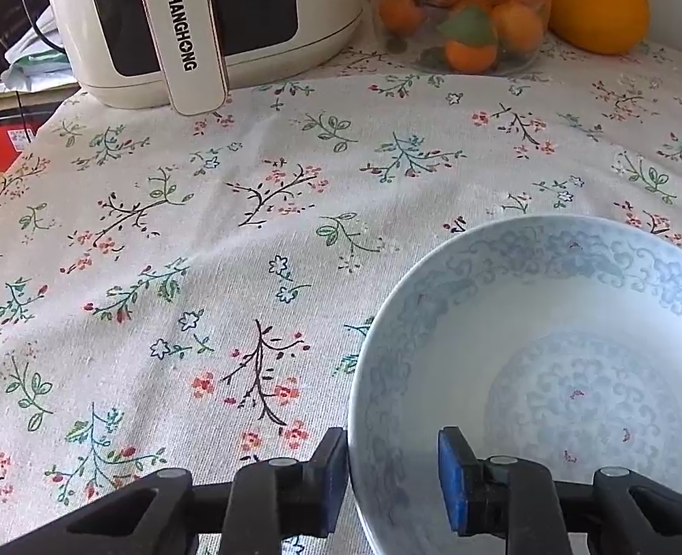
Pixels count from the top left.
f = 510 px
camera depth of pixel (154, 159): 30 cm.
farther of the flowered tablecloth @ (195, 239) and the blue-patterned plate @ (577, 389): The flowered tablecloth.
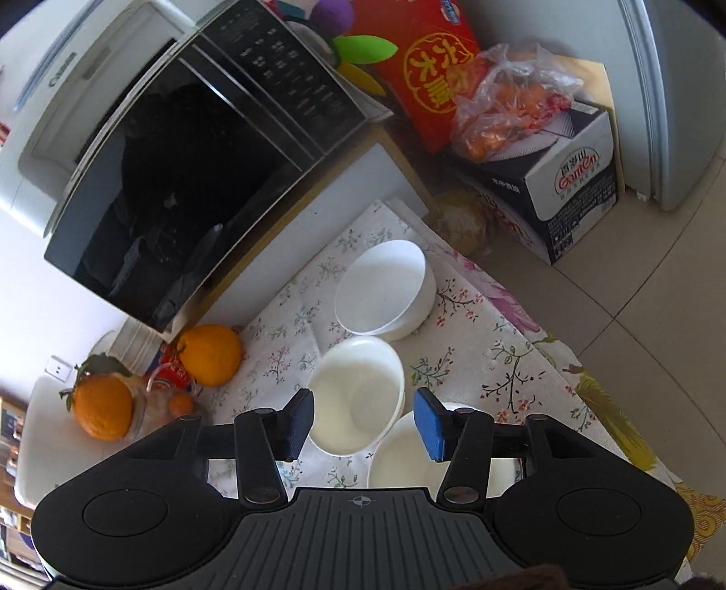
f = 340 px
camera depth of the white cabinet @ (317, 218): 51 cm.
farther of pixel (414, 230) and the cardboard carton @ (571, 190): The cardboard carton @ (571, 190).
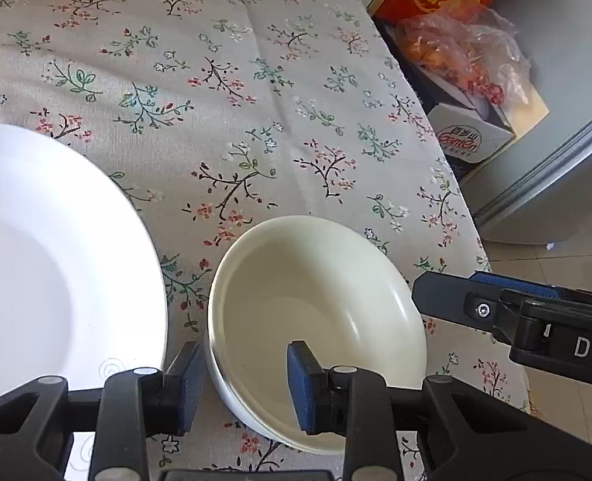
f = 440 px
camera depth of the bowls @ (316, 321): 22 cm.
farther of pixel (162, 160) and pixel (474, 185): Pixel (474, 185).
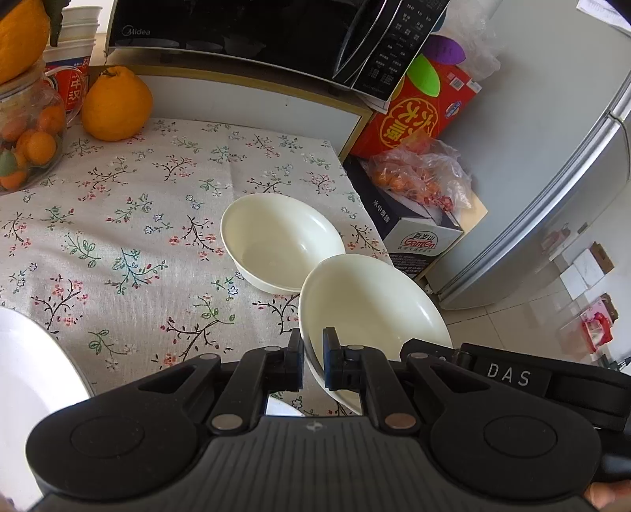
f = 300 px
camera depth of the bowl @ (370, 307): 20 cm.
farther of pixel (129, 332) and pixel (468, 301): Pixel (468, 301).
